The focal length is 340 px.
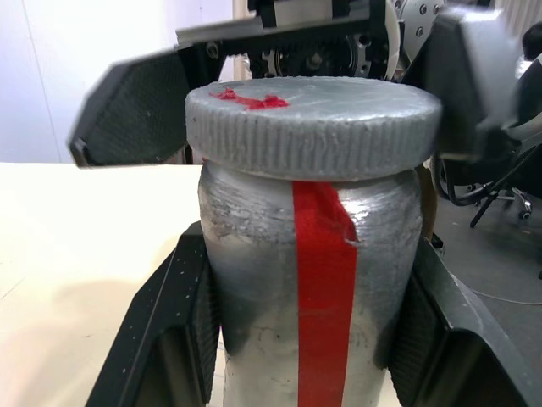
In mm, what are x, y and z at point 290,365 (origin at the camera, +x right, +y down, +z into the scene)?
(4, 33, 67)

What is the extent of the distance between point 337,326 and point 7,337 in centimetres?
29.1

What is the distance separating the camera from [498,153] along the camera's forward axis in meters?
0.058

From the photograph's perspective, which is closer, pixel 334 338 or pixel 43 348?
pixel 334 338

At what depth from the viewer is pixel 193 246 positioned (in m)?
0.073

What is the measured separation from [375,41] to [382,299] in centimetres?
9.5

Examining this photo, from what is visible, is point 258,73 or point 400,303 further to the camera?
point 258,73

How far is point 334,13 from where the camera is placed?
102 millimetres

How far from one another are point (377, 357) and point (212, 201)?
0.048 m

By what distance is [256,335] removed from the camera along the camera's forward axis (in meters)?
0.067

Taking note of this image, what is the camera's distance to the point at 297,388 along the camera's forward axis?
69mm

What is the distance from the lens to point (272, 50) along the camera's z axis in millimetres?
113

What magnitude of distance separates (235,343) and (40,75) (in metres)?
0.990

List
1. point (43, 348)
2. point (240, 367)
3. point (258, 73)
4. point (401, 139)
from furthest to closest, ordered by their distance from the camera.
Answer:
point (43, 348), point (258, 73), point (240, 367), point (401, 139)

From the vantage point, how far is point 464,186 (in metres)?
0.278

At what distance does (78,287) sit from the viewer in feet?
0.997

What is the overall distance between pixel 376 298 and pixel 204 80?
0.088 metres

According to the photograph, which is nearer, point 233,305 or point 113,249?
point 233,305

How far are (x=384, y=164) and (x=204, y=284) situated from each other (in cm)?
4.1

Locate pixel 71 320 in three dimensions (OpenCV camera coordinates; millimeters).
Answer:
(-161, 94, 264)

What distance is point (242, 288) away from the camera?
0.063 m

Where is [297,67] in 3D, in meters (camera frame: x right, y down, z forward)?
(0.010, -0.050, 0.119)

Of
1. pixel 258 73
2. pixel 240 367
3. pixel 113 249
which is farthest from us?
pixel 113 249
